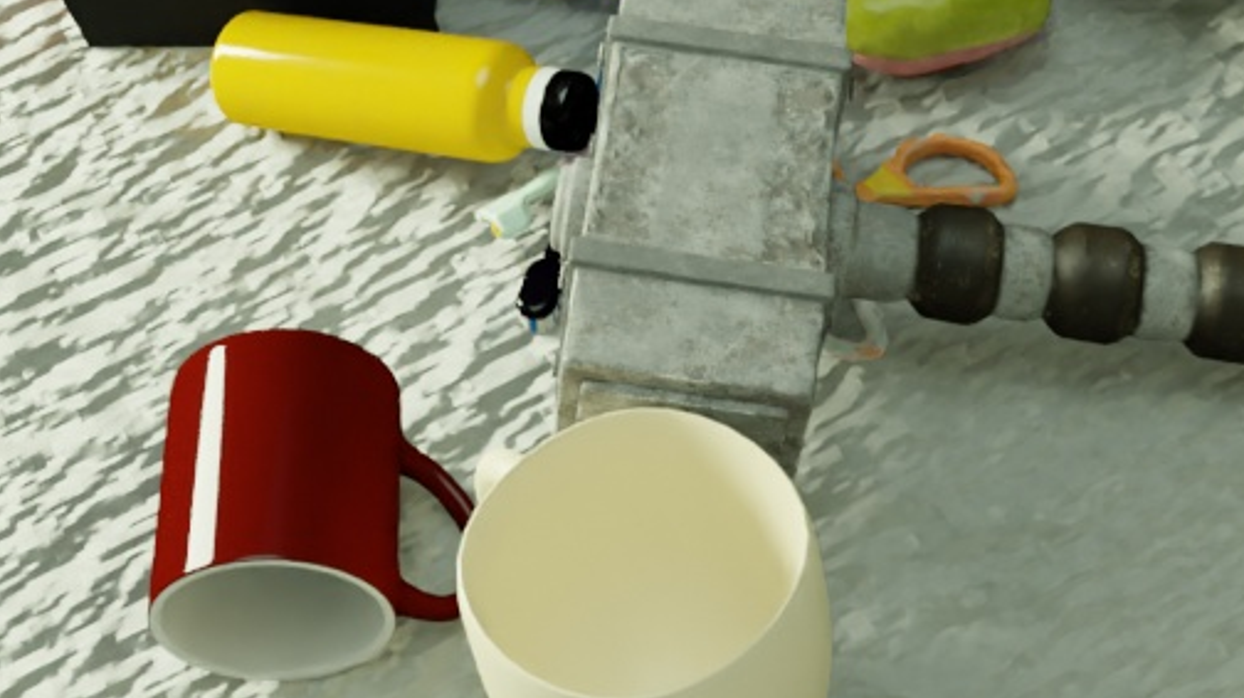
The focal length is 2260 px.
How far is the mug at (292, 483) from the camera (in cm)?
70.1
